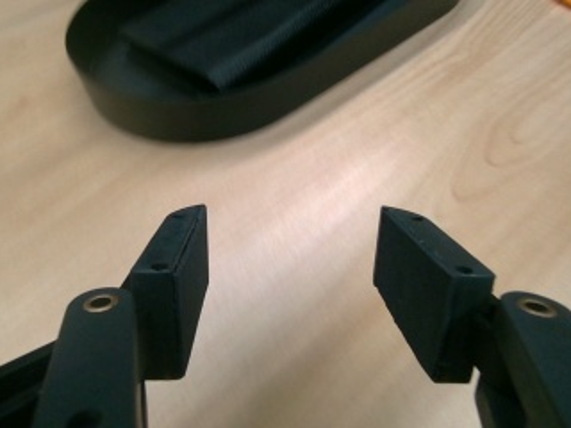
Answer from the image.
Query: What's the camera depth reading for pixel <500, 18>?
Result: Roughly 267 mm.
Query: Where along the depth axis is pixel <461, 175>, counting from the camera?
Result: Looks like 193 mm.
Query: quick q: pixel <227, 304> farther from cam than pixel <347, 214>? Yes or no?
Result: no
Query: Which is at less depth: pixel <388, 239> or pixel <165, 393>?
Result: It's pixel <388, 239>.
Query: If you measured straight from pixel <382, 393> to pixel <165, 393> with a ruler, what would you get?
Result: 77 mm
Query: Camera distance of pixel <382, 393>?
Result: 138 mm or so.
